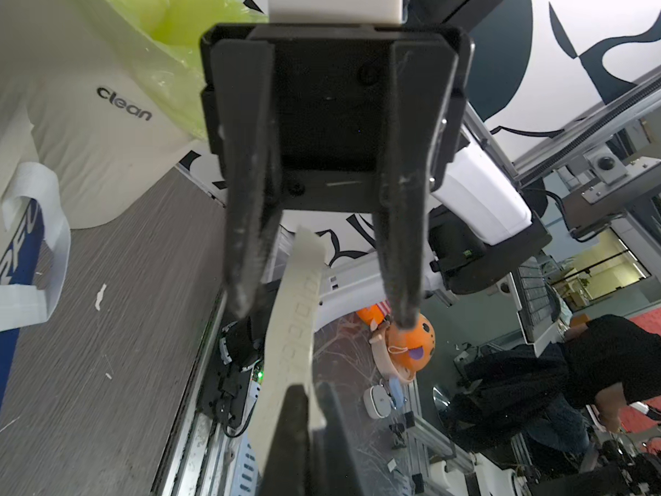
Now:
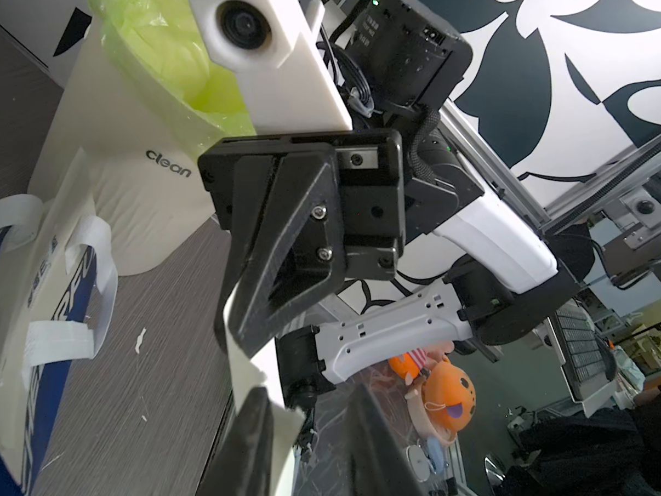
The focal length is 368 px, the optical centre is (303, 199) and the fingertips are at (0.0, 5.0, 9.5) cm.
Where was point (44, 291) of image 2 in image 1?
out of view
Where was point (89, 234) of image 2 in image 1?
[31, 184]
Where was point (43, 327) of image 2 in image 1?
out of view
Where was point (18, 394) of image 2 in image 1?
out of view
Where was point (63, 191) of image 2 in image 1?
out of view
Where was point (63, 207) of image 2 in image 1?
out of view
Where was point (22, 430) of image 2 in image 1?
out of view
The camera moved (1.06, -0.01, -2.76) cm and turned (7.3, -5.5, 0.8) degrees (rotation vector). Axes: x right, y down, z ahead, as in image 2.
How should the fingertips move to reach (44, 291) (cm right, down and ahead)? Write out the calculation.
Match in image 1: out of view, so can't triangulate
Estimated depth ≈ 24.4 cm
Right of the camera ≈ -17.2 cm
Down from the camera ≈ 5.8 cm
From the fingertips = (right, down, depth) - fingertips = (-17.2, 5.8, 24.4) - (0.0, 5.0, 9.5) = (-17.2, 0.8, 14.9) cm
If I closed now, would that point be between the fingertips? no
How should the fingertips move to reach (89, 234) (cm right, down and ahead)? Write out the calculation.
Match in image 1: (31, 184)
Lens distortion: small
With the camera's turn undone = (31, 184) rotated by (-7.3, 5.5, -0.8) degrees = (82, 234)
Disparity in x = 82 - 89 = -7 px, too small to triangulate
Estimated depth ≈ 28.5 cm
Right of the camera = (x - centre x) · depth / focal length = (89 - 303) · 28.5 / 368 = -16.6 cm
Down from the camera = (y - centre y) · depth / focal length = (234 - 199) · 28.5 / 368 = 2.7 cm
From the fingertips = (right, down, depth) - fingertips = (-16.6, 2.7, 28.5) - (0.0, 5.0, 9.5) = (-16.6, -2.3, 19.0) cm
If I closed now, would that point be between the fingertips? no
